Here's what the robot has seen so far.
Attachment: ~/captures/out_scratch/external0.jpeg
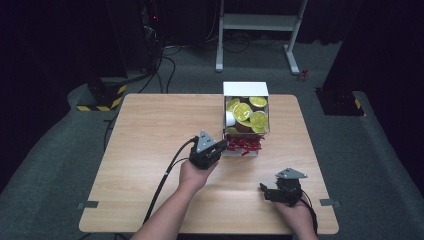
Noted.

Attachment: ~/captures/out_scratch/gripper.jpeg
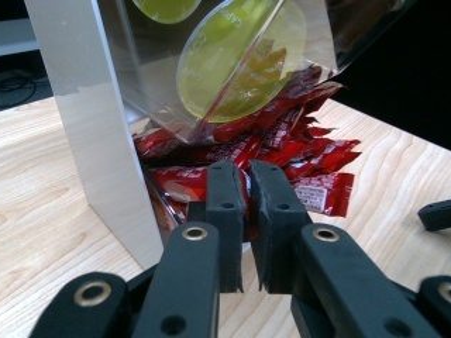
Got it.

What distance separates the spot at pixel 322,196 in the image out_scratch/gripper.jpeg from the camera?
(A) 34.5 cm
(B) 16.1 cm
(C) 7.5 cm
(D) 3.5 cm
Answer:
(B) 16.1 cm
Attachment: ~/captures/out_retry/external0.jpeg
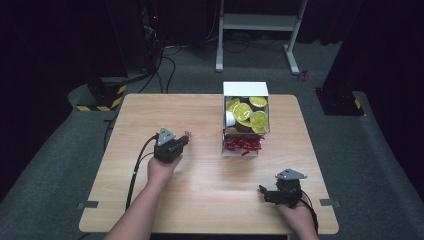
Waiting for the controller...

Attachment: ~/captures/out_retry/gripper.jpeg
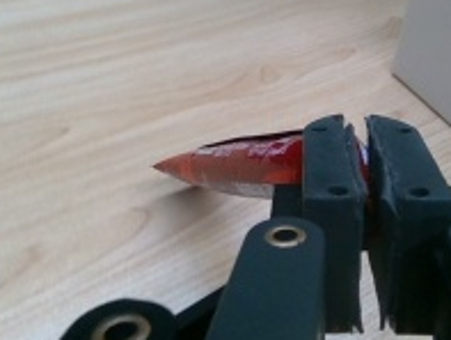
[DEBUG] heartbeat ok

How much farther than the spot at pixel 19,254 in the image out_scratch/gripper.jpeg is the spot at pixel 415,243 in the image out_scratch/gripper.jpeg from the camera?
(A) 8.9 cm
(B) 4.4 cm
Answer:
(B) 4.4 cm
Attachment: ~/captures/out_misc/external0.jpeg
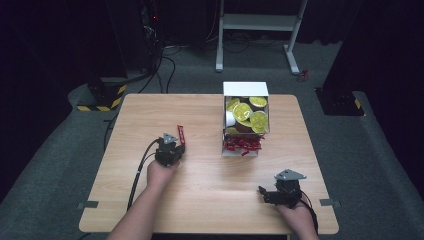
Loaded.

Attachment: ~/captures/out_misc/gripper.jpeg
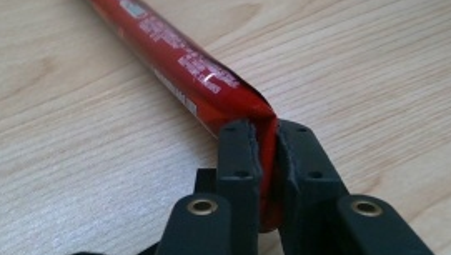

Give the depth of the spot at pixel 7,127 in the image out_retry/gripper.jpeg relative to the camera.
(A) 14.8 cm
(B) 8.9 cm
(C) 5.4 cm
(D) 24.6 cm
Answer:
(D) 24.6 cm
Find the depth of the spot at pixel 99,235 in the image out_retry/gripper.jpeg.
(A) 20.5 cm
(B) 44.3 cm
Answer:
(A) 20.5 cm
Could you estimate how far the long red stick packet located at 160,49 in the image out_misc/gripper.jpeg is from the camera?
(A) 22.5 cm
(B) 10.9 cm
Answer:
(B) 10.9 cm
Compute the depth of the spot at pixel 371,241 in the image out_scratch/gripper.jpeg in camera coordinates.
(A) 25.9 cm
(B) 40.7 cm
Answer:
(A) 25.9 cm
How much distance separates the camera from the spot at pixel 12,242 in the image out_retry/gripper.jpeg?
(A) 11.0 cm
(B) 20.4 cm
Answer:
(B) 20.4 cm
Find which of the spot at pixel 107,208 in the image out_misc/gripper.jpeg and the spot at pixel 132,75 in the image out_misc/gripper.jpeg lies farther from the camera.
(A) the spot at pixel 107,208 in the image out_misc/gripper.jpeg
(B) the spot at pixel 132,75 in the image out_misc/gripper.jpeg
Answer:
(B) the spot at pixel 132,75 in the image out_misc/gripper.jpeg
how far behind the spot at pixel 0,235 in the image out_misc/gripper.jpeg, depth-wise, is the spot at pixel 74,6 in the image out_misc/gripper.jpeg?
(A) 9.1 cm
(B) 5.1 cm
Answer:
(B) 5.1 cm
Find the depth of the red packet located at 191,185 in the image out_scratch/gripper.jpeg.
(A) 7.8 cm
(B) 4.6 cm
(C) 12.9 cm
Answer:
(C) 12.9 cm
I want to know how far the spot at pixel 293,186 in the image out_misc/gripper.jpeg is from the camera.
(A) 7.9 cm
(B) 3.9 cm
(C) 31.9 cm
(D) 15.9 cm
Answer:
(A) 7.9 cm
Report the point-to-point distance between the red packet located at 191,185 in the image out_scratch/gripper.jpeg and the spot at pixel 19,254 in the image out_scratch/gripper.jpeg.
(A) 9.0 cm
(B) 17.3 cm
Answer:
(B) 17.3 cm
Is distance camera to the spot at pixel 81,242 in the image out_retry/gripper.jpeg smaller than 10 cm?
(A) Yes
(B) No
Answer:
(B) No
